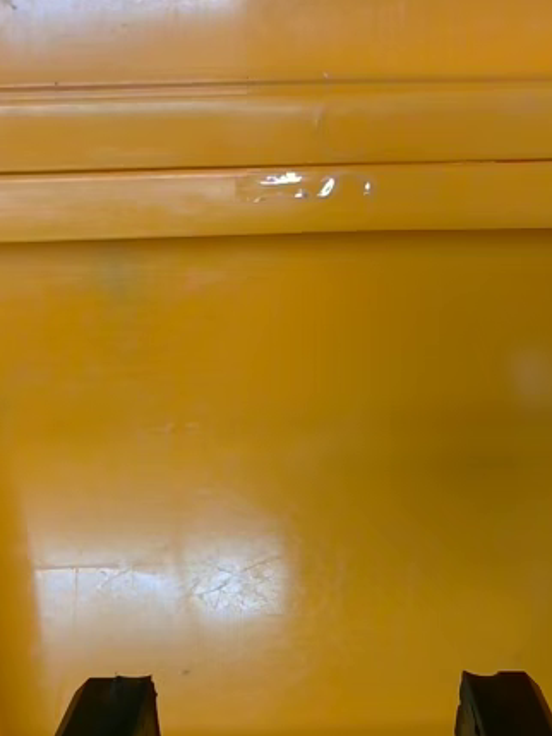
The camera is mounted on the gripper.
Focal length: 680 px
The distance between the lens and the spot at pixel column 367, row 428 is 24.5 centimeters.
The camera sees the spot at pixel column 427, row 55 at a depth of 20.2 centimeters.
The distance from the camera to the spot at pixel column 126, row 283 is 22.9 centimeters.
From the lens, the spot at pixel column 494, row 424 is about 24.3 centimeters away.
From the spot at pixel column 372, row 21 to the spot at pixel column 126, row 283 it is 11.3 centimeters.
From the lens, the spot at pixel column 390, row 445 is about 24.7 centimeters away.
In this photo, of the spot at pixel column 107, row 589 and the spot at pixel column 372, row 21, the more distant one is the spot at pixel column 107, row 589.
